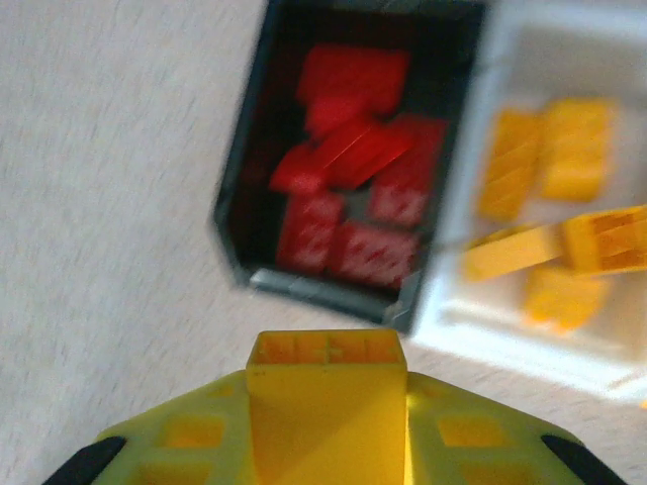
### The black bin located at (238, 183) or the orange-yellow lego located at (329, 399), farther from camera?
The black bin

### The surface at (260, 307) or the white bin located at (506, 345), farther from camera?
The surface at (260, 307)

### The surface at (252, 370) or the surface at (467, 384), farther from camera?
The surface at (467, 384)

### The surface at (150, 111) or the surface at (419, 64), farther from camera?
The surface at (150, 111)

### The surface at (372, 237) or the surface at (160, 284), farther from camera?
The surface at (160, 284)

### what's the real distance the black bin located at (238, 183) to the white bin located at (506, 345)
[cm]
17.1 centimetres

